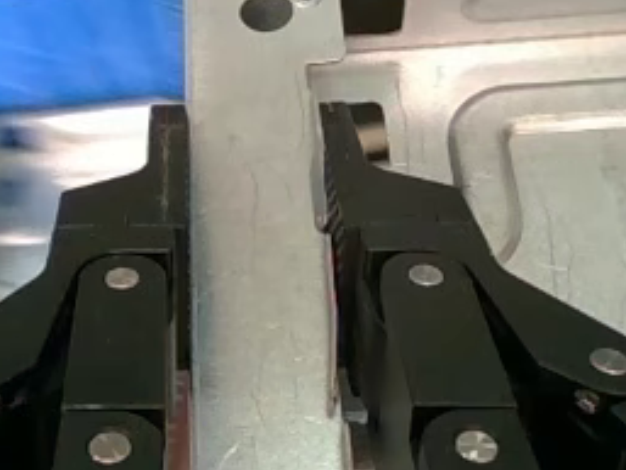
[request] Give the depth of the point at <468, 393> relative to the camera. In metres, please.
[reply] Roughly 0.105 metres.
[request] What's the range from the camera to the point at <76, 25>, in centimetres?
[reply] Looks like 37.4 centimetres.
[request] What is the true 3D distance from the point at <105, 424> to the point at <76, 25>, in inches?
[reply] I get 11.7 inches.
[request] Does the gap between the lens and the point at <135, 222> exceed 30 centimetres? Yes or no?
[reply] No
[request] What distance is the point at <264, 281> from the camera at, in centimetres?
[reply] 15.0 centimetres from the camera.
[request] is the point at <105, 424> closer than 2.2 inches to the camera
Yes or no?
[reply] No
